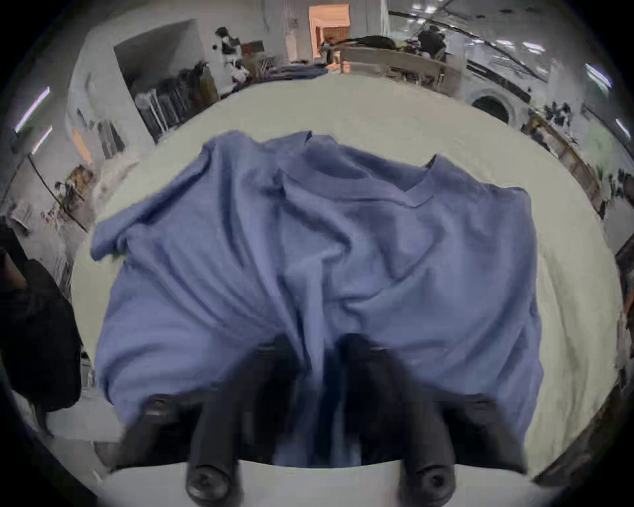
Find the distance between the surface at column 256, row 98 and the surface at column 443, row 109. 19.2in
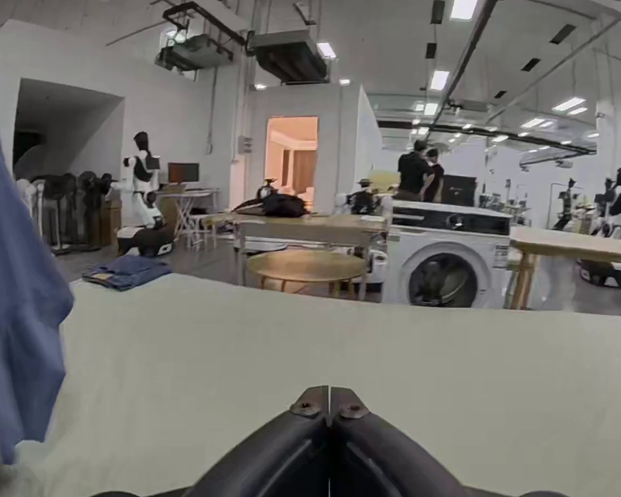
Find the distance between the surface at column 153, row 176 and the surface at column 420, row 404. 158.4in
